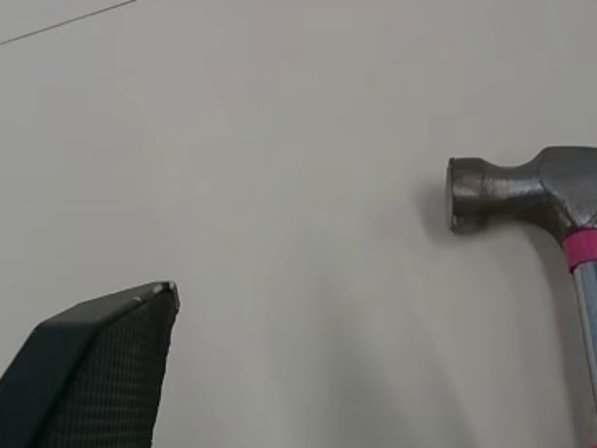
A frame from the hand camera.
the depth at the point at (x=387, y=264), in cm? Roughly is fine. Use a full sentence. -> The camera sees the point at (x=387, y=264) at a depth of 17 cm.
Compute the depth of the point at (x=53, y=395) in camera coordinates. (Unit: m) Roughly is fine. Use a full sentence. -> The camera is separated from the point at (x=53, y=395) by 0.07 m.
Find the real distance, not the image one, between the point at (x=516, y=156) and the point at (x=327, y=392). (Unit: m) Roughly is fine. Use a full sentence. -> The 3D distance between the point at (x=516, y=156) and the point at (x=327, y=392) comes to 0.08 m.
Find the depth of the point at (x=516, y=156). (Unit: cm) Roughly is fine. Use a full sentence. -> Measured from the camera, the point at (x=516, y=156) is 18 cm away.
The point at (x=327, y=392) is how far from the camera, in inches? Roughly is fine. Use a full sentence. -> In this image, the depth of the point at (x=327, y=392) is roughly 6 in.
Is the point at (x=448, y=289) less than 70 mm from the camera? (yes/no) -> no
